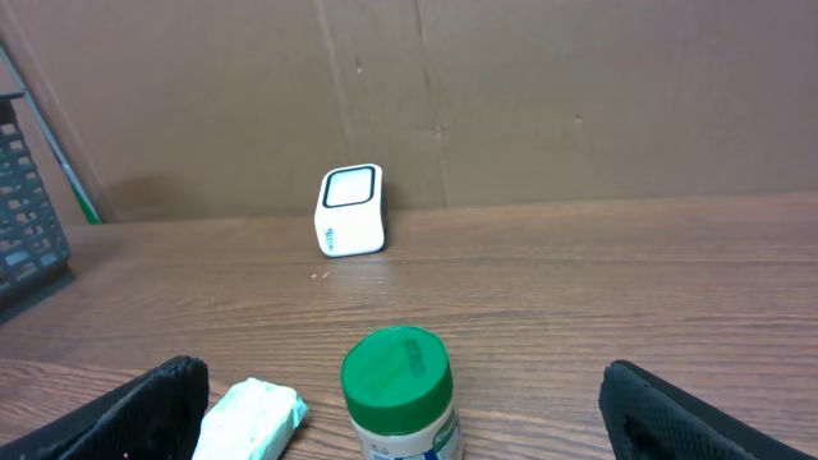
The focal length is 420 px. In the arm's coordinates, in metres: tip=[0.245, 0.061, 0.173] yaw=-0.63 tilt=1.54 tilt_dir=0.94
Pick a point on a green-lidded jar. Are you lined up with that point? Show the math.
Green-lidded jar: pixel (396, 369)
Spot straight below the gripper: below the image
Gap right in the image ~ -0.024 m
Gap up in the image ~ 0.110 m
Image right, in the arm's axes = (cos(yaw), sin(yaw)) = (cos(-0.63), sin(-0.63)) = (0.808, -0.589)
Image up, in the arm's axes = (-sin(yaw), cos(yaw)) = (0.589, 0.808)
Move = gap right * image right + gap up * image up = -0.024 * (0.808, -0.589) + 0.110 * (0.589, 0.808) = (0.045, 0.103) m
New position = tip + move = (0.245, 0.061) + (0.045, 0.103) = (0.290, 0.164) m
Length of the move = sqrt(0.045**2 + 0.103**2) = 0.112 m
Lined up (within 0.02 m)? 0.112 >= 0.02, so no
